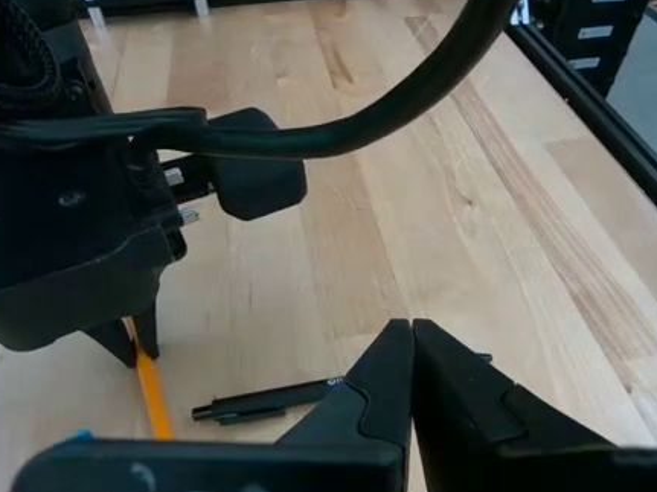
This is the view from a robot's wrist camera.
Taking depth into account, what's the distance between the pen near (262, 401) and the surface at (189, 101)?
28.5 centimeters
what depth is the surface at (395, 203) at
33.0 centimeters
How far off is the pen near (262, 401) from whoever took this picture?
23.1 centimeters
